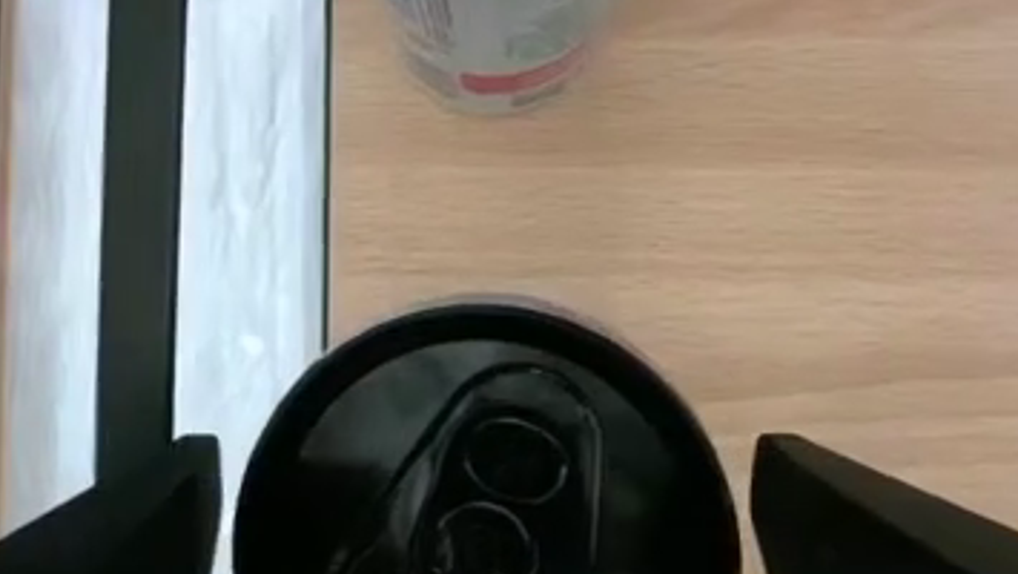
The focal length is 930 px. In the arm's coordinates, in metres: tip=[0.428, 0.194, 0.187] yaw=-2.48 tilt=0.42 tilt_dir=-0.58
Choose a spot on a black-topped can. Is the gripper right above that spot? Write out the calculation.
Black-topped can: at (488, 558)
Going straight down, the gripper lands at: (478, 473)
Gap right in the picture ≈ 0.002 m
Gap up in the picture ≈ -0.008 m
Picture right, in the arm's axes = (cos(yaw), sin(yaw)) = (cos(-2.48), sin(-2.48)) = (-0.789, -0.614)
Picture up, in the arm's axes = (-sin(yaw), cos(yaw)) = (0.614, -0.789)
Move = gap right × picture right + gap up × picture up = 0.002 × (-0.789, -0.614) + (-0.008) × (0.614, -0.789) = (-0.006, 0.005) m
Target = tip + move = (0.428, 0.194) + (-0.006, 0.005) = (0.422, 0.199) m
Distance to move = √((-0.006)² + 0.005²) = 0.008 m
Lined up (within 0.02 m)? 0.008 < 0.02, so yes
